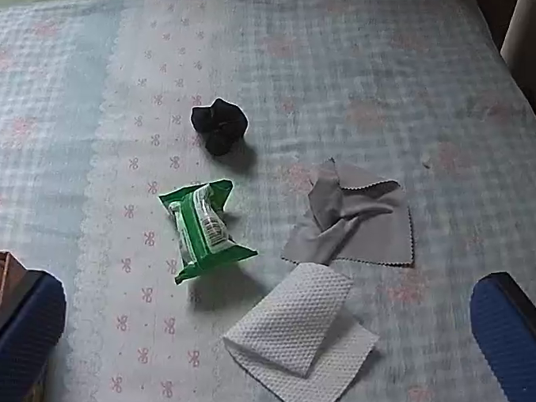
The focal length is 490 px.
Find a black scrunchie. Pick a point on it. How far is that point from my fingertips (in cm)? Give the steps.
Where the fingertips would meet: pixel (267, 275), depth: about 12.9 cm
Black scrunchie: pixel (218, 124), depth: about 51.1 cm
Forward = object depth - fingertip depth = 51.1 - 12.9 = 38.2 cm
Right of the fingertips: about -4.8 cm
Down from the fingertips: about -5.4 cm
Straight-line distance = sqrt(forward^2 + right^2 + down^2) = sqrt(38.2^2 + (-4.8)^2 + (-5.4)^2) = 38.9 cm
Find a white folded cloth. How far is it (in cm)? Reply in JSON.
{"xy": [302, 339], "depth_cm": 39.0}
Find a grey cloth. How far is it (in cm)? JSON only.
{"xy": [350, 224], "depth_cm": 45.9}
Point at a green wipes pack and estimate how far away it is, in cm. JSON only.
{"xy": [205, 228], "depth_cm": 42.5}
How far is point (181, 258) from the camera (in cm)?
45.9
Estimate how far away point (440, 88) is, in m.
0.572
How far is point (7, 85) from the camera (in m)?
0.623
